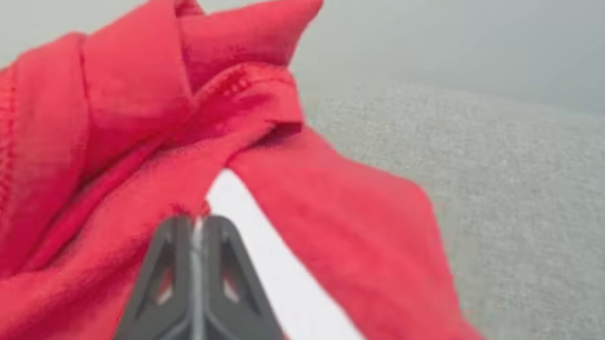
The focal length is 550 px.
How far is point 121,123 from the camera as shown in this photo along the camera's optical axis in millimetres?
117

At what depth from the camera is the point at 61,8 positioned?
0.717m

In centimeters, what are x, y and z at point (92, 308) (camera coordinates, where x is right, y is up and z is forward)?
(-4.5, -3.0, 11.0)

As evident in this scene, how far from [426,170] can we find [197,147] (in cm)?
16.1

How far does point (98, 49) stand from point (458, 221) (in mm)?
165

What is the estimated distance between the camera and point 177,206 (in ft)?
0.369

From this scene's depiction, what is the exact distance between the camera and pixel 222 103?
0.425ft

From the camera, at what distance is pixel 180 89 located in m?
0.119

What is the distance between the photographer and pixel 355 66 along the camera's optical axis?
2.153ft

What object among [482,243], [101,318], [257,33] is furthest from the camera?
[482,243]

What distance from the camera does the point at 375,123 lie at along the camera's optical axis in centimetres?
30.1

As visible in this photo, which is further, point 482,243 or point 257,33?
point 482,243

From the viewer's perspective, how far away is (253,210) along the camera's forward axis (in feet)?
0.374

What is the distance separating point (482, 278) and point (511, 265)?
0.014 metres

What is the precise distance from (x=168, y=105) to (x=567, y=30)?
554 millimetres

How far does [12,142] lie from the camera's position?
106 millimetres

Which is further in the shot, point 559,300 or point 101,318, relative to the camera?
point 559,300

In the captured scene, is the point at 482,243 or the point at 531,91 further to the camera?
the point at 531,91

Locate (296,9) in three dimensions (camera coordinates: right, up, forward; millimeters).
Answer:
(-2, 40, 140)

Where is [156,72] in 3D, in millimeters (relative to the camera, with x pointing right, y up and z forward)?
(-32, 22, 118)

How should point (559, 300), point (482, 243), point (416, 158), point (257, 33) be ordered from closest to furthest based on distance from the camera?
point (257, 33), point (559, 300), point (482, 243), point (416, 158)

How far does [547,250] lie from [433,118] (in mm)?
106

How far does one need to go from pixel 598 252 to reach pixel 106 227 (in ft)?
0.632
